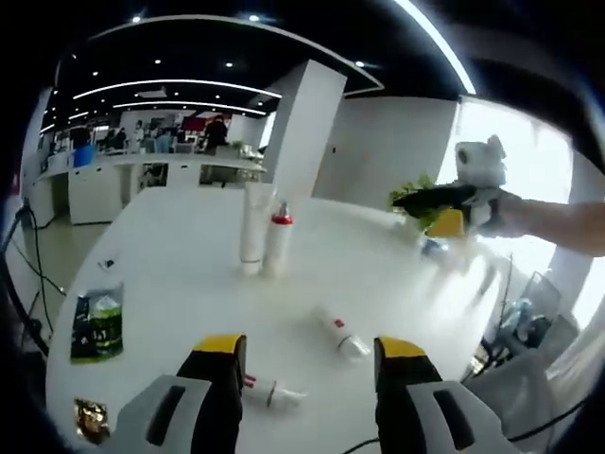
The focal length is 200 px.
How much more distant than the spot at (173, 297) is the potted plant at (424, 180)? 68.1 cm
How far is the table at (180, 275) from the potted plant at (424, 180)? 117.7 cm
For the spot at (211, 177) and the tall tube at (252, 230), how much farther from the camera is the first? 235.7 cm
Can you tell how much farther the camera is from the spot at (277, 123) than from the table at (180, 275)? 214.3 cm
How far is the tall tube at (252, 230) away from the pump bottle at (278, 239)? 5.4 cm
Which is closer to the camera if you compare the spot at (236, 161) and the pump bottle at (278, 239)? The pump bottle at (278, 239)
